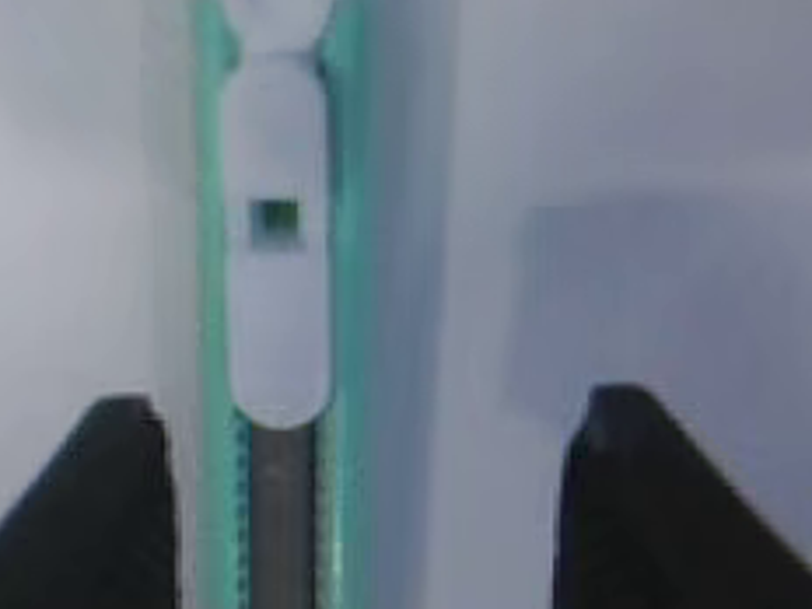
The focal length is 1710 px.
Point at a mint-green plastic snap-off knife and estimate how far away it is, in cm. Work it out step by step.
Location: (281, 26)
Edge pixels: (204, 412), (362, 412)
Apparent size = 362 - 204 = 158 px
Actual size ≈ 1.4 cm
Depth = focal length * actual size / apparent size = 1710 * 1.4 / 158 = 15.2 cm
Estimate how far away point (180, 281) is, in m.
0.16
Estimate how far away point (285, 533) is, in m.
0.16
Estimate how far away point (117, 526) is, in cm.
9.6
